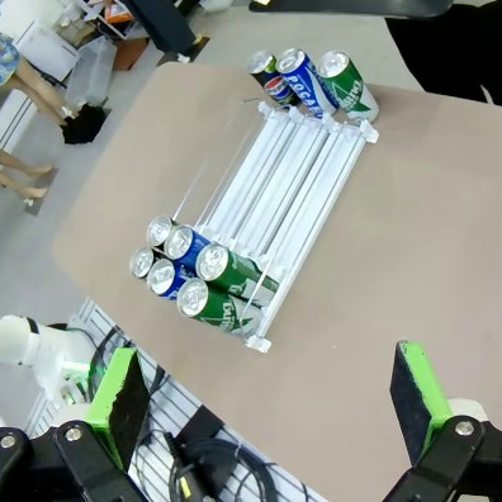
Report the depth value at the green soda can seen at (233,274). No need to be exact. 589 mm
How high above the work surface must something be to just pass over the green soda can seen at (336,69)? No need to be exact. 134 mm
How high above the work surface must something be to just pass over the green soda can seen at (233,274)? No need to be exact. 146 mm
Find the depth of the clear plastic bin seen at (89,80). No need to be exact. 2913 mm
